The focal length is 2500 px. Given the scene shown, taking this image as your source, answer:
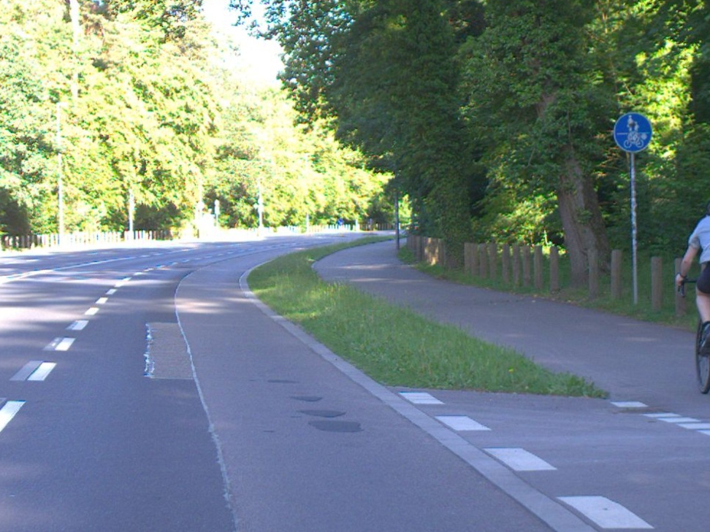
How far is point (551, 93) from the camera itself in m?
42.9

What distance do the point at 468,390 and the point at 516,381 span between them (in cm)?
49

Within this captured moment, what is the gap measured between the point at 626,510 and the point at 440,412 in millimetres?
6959

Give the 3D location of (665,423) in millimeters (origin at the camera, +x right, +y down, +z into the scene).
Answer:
(2355, 1191, 19201)

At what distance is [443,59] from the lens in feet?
196

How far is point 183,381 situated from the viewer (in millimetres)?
24211

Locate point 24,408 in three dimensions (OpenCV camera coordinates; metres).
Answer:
(-2.69, 1.15, 20.28)

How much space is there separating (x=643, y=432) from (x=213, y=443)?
10.7 ft

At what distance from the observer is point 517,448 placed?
665 inches

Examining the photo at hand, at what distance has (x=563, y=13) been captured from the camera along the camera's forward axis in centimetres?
4261

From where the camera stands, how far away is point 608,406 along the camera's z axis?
69.1 ft

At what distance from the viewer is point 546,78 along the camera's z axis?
43.5 metres

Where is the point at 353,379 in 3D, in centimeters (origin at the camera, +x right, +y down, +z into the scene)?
(-2, 113, 2502)

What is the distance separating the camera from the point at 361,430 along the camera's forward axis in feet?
60.5

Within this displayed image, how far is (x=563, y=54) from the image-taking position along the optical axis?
42.6 metres
